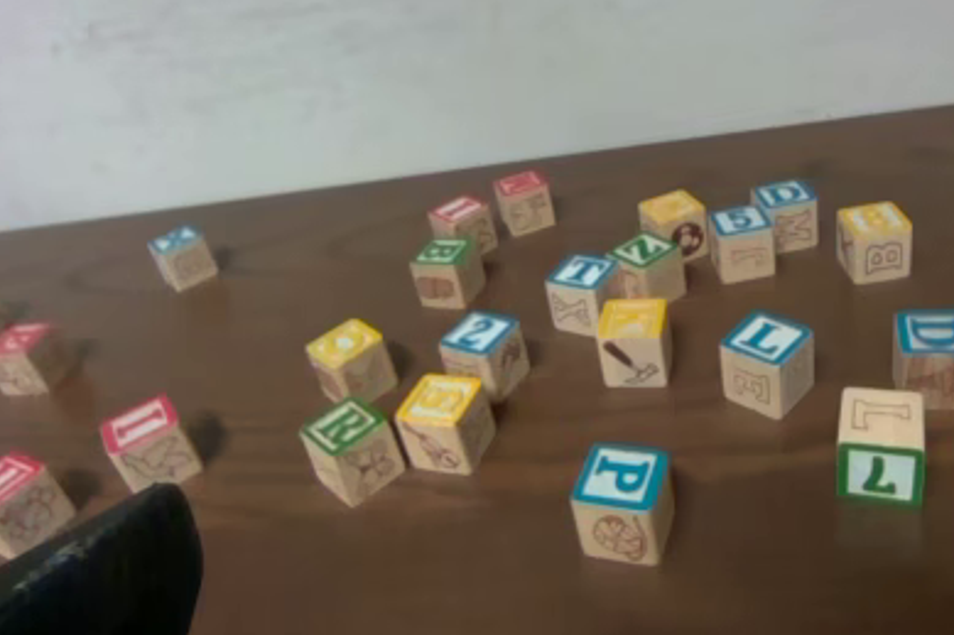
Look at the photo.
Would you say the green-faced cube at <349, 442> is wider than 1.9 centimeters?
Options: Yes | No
Yes

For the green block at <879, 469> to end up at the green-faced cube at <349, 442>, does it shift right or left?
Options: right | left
left

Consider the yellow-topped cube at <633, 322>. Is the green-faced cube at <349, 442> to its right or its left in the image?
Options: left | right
left

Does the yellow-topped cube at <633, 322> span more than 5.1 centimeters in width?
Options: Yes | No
No

